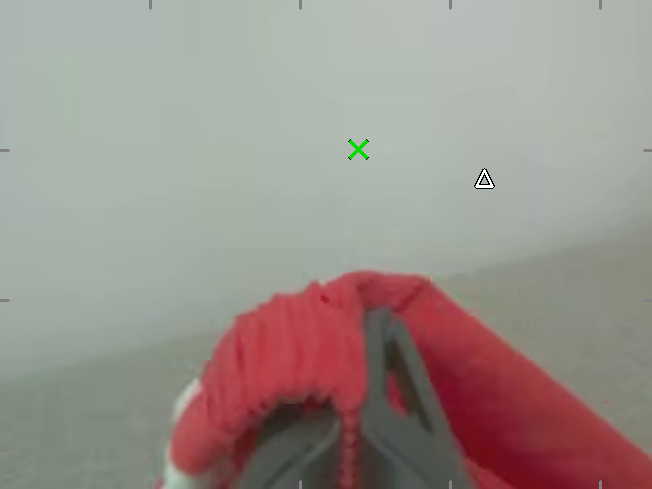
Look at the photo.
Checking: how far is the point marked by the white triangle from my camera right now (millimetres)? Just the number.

585

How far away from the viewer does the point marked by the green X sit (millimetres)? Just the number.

534

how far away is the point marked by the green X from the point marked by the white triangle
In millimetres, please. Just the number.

126

